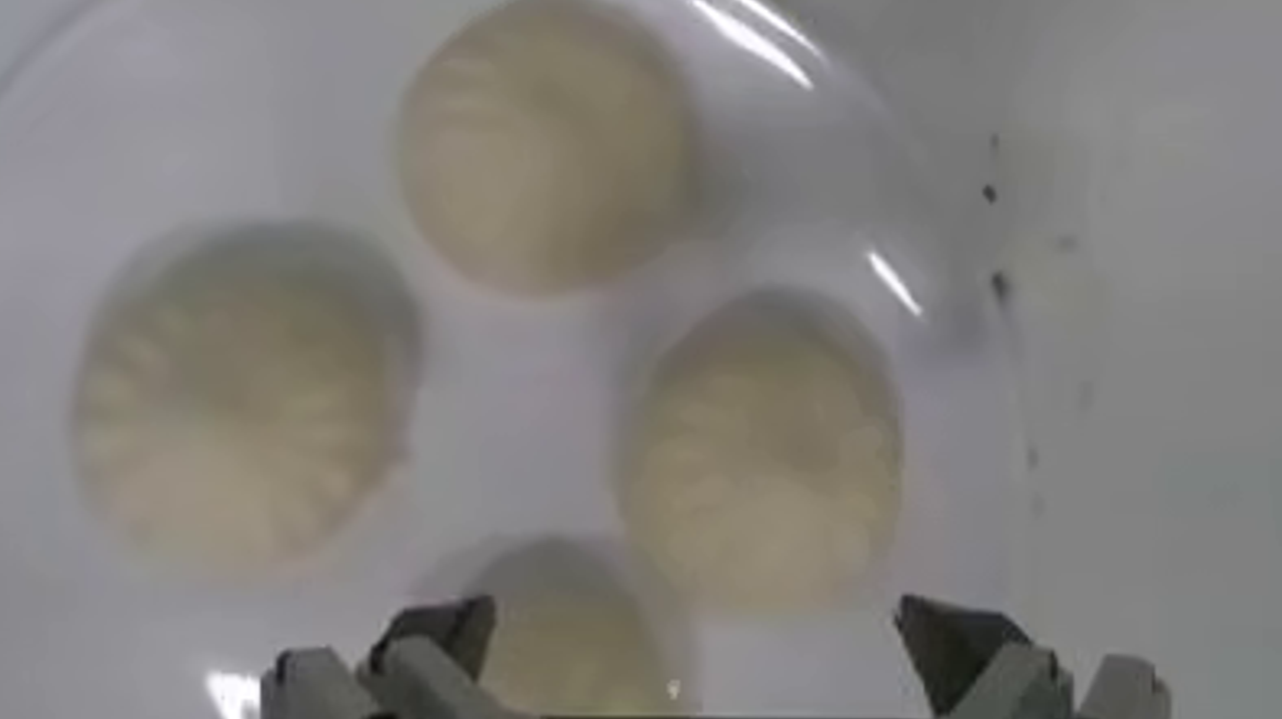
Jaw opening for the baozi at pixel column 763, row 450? 8.2 centimeters
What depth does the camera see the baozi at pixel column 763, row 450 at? 30.1 centimeters
